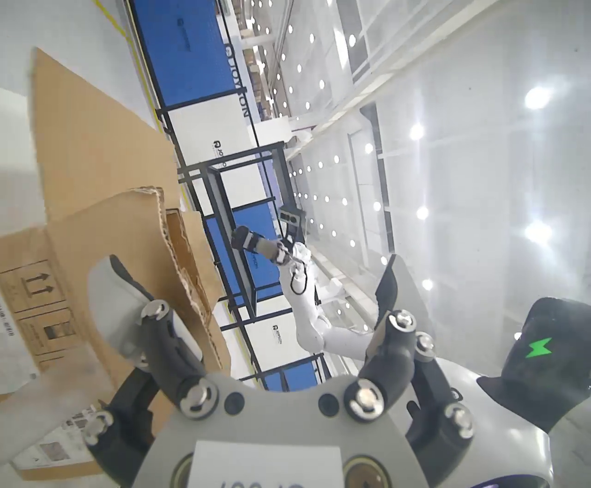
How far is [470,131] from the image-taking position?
352.5 cm

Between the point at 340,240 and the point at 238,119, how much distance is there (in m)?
4.86

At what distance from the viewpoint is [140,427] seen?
7.0 cm

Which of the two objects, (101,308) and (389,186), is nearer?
(101,308)

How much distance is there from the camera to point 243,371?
3.00m

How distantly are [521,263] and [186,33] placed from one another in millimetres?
5976

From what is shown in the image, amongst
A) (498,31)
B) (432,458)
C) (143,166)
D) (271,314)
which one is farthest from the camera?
(498,31)

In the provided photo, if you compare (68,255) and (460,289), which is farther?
(460,289)

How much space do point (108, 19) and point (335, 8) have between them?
4204mm

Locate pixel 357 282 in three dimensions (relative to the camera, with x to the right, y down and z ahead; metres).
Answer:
(2.133, 0.970, 6.244)

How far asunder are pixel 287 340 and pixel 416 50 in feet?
16.91

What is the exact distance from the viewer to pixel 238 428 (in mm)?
55

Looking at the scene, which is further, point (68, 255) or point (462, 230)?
point (462, 230)

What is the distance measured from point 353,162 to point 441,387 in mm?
6077

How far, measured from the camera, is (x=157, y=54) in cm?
245.6

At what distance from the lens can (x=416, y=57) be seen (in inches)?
141.23

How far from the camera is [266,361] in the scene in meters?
3.48

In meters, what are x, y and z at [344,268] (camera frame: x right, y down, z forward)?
(1.875, 0.618, 6.693)

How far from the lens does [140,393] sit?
0.08 metres

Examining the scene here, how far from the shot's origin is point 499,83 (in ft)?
9.95

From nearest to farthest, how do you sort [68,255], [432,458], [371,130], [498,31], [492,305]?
[432,458], [68,255], [498,31], [492,305], [371,130]

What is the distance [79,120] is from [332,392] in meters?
0.25

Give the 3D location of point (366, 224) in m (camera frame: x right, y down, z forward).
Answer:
(2.192, -0.620, 5.709)
